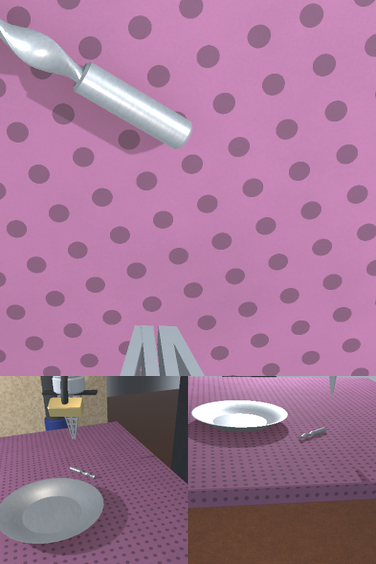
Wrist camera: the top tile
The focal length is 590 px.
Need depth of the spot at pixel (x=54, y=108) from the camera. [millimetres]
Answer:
Approximately 168 millimetres.
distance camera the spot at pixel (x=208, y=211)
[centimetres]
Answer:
It's 19.1 centimetres away.
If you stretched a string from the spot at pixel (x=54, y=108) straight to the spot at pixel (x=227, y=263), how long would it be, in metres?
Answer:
The distance is about 0.078 metres.
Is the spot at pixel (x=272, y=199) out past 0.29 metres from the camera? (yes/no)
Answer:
No.
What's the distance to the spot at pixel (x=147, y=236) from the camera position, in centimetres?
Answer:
Around 19.2 centimetres.
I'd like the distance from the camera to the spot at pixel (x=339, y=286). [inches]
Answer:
Close to 8.3 inches.
